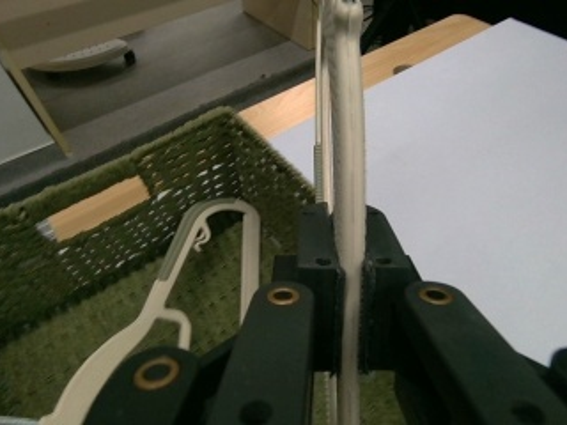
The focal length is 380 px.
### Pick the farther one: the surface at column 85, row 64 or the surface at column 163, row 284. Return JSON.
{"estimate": "surface at column 85, row 64"}

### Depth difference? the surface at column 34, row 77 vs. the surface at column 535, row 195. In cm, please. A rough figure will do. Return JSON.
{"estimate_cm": 126}

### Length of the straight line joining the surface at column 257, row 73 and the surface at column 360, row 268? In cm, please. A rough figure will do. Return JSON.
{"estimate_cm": 167}

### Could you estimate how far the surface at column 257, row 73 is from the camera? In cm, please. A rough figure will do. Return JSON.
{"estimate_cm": 164}

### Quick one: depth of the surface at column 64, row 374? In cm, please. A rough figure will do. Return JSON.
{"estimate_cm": 30}

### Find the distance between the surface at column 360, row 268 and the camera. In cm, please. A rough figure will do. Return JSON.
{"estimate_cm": 8}

